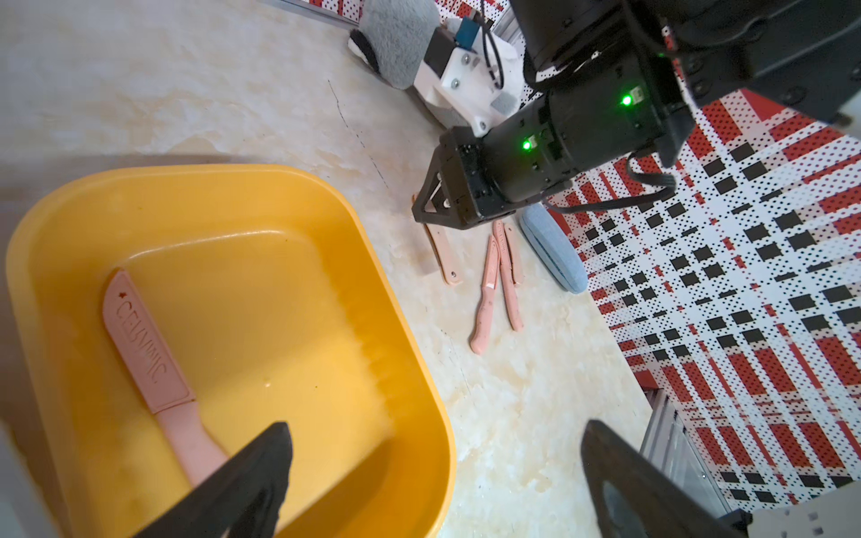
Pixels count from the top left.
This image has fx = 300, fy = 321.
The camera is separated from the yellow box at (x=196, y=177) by 18.2 cm.
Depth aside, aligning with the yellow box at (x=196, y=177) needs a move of 14.3 cm to the left and 5.1 cm up.
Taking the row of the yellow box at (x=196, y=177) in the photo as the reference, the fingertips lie below it.
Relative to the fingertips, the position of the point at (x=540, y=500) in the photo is lower.
